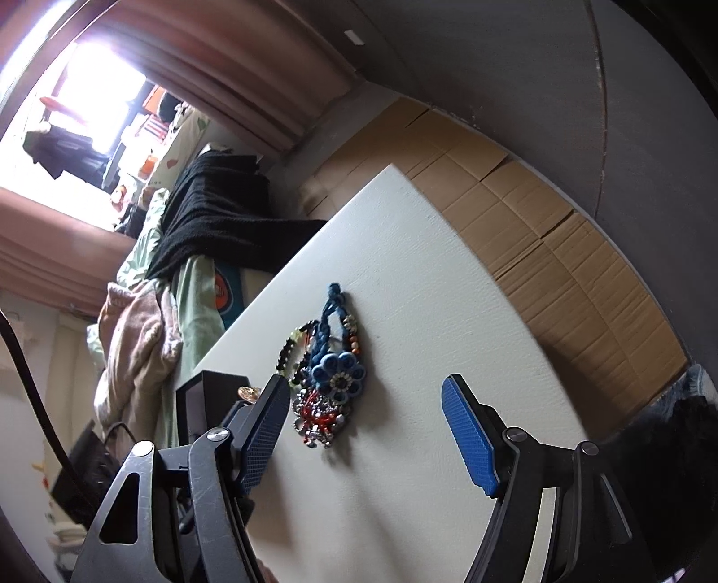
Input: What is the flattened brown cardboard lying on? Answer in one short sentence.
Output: The cardboard is lying on the floor.
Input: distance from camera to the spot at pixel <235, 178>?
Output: 0.909 metres
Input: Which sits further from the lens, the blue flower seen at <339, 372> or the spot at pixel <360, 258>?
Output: the spot at pixel <360, 258>
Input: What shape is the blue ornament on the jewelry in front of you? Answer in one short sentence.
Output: It is shaped like a flower with rounded petals.
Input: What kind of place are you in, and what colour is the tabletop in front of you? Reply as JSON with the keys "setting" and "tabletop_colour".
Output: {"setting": "indoor room", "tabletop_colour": "white"}
